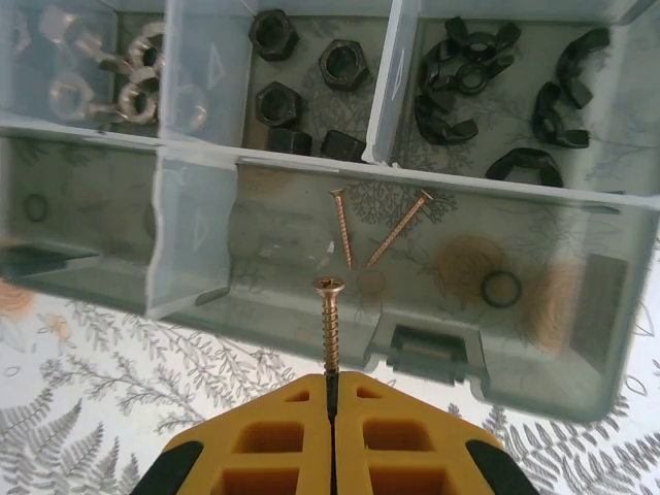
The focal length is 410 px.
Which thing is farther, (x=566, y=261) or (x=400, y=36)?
(x=566, y=261)

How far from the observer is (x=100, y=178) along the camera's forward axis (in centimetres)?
20.9

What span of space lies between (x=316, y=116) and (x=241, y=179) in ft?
0.15

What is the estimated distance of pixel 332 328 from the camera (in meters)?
0.09

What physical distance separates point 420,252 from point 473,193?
3.2cm

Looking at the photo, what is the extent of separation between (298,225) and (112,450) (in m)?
0.17

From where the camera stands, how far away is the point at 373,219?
0.574 feet

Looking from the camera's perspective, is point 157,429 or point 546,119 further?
point 157,429

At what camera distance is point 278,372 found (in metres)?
0.20

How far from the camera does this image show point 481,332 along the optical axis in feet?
0.55

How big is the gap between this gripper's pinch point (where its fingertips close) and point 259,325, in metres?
0.07

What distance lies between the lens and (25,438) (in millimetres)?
242

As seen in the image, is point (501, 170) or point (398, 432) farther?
point (501, 170)

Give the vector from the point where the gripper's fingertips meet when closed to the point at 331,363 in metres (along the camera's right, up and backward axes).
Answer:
(0.000, 0.008, 0.004)

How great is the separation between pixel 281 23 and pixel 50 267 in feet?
0.48

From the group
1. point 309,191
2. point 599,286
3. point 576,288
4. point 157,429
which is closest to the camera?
point 599,286

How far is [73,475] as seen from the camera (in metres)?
0.23

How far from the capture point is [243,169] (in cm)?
18.7

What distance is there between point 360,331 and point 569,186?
0.324ft

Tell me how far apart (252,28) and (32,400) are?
0.24 m

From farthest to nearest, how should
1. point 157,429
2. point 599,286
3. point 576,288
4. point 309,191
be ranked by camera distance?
point 157,429 → point 309,191 → point 576,288 → point 599,286

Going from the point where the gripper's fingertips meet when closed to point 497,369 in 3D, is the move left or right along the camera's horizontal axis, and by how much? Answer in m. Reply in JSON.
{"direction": "right", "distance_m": 0.058}

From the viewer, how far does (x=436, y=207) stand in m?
0.17

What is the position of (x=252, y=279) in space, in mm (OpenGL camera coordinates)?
(-37, -16, -192)

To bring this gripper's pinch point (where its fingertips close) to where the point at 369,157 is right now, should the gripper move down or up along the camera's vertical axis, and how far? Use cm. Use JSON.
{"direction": "up", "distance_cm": 6.0}

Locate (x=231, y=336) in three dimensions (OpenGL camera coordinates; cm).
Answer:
(-3.5, -3.2, -14.2)

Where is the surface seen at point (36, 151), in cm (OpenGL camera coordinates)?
(-15.9, 5.2, -21.8)
